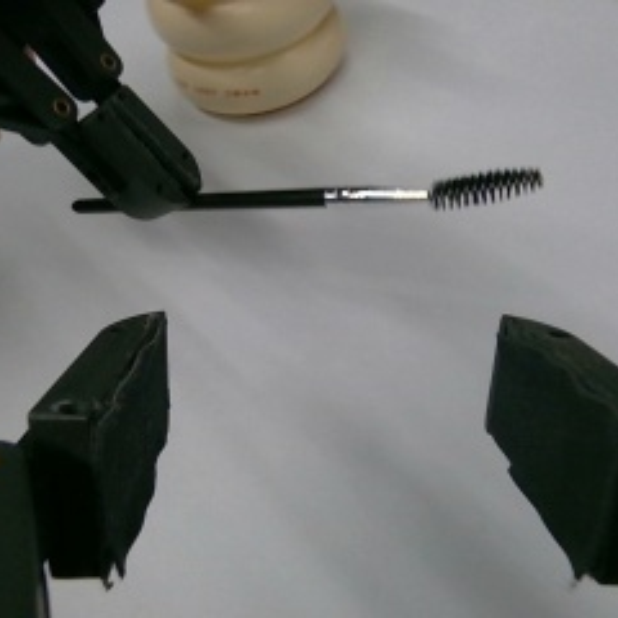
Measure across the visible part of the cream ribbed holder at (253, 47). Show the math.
Real span ≈ 9.4 cm
Edge pixels: (168, 57), (341, 57)
Span in the image = 341 - 168 = 173 px
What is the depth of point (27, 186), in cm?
32.2
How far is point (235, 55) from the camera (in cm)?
27.8
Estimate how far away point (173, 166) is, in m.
0.18
